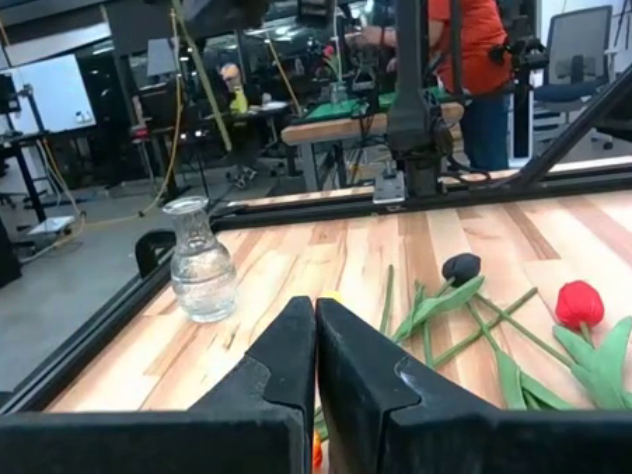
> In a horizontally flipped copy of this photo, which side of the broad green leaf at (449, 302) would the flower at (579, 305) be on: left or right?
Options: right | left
left
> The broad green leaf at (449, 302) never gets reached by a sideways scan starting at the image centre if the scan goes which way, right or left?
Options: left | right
left
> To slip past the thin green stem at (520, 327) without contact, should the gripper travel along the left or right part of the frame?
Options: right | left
left
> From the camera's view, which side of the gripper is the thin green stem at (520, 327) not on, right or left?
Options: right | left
left
